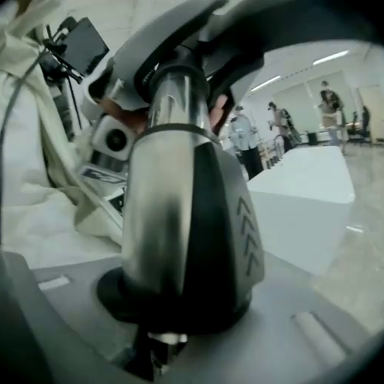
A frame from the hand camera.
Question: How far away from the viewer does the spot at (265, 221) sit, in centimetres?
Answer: 78.2

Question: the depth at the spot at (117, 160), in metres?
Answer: 0.078

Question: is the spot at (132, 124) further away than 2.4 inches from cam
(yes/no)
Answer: Yes

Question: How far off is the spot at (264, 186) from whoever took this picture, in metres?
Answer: 0.782

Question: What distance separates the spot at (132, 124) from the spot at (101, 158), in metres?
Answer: 0.038

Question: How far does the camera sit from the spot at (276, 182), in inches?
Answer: 29.9

